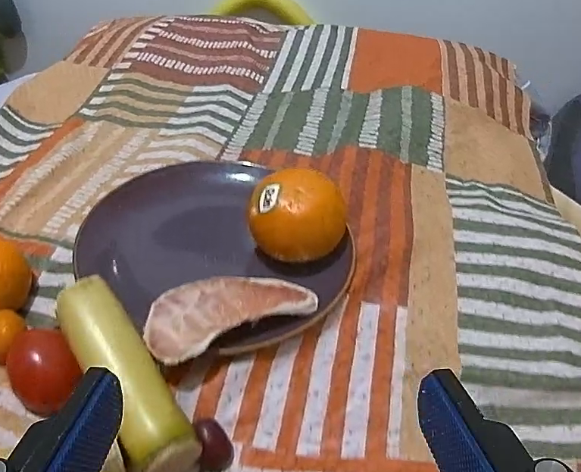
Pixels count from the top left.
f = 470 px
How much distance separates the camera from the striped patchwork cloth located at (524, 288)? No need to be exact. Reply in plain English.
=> 0.31 meters.
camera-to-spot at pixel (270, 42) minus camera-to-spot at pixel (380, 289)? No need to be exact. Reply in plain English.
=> Around 0.32 meters deeper.
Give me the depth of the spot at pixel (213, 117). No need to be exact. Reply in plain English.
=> About 0.49 meters from the camera.
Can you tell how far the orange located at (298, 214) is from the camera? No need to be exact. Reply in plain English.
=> The depth is 0.30 meters.
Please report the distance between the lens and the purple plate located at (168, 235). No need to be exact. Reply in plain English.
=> It's 0.34 meters away.
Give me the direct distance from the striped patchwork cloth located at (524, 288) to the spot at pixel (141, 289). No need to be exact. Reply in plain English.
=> It's about 0.27 meters.
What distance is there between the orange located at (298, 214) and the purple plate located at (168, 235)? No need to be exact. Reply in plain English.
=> Around 0.11 meters, point to point.
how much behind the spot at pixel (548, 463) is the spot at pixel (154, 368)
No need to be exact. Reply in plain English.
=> About 0.15 meters further away.
